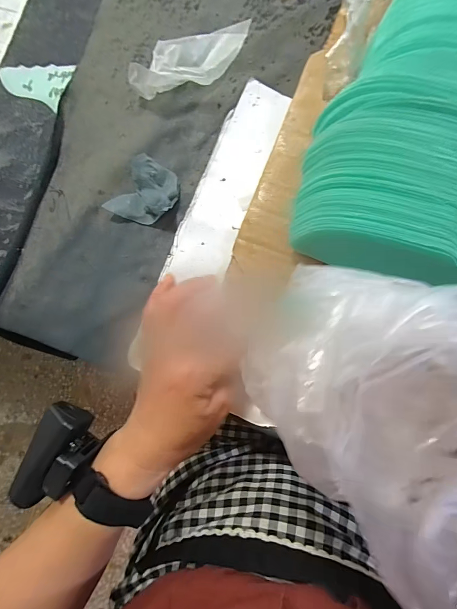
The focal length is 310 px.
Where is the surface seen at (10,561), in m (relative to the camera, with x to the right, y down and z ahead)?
(-0.155, 0.183, 0.223)

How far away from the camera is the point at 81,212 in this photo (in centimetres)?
31.3

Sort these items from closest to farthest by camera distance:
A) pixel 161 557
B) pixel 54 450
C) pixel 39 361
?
pixel 54 450 < pixel 161 557 < pixel 39 361

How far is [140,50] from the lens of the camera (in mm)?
324

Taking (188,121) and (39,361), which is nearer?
(188,121)

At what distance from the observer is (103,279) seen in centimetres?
30.9

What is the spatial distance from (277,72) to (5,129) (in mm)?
288

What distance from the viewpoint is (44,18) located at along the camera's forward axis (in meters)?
0.335

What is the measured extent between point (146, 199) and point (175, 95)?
0.117m

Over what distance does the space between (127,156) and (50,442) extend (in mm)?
266

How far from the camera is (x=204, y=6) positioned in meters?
0.322

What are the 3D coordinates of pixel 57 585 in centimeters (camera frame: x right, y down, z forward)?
(-11.9, 19.5, 21.7)

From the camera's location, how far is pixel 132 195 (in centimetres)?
30.9

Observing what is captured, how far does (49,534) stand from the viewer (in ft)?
0.741

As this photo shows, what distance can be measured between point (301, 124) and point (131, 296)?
22.9 centimetres

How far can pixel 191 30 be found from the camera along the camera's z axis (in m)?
0.321

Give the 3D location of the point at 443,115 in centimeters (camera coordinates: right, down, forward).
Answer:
(15.4, -13.4, 22.3)

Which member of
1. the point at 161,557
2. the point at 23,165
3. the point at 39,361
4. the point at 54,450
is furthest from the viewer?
the point at 39,361

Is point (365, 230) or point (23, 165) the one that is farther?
point (23, 165)

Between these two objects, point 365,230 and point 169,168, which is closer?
point 365,230

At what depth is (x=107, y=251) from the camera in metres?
0.311

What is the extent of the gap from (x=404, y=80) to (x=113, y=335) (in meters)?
0.321

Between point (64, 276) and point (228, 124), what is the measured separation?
0.221 m
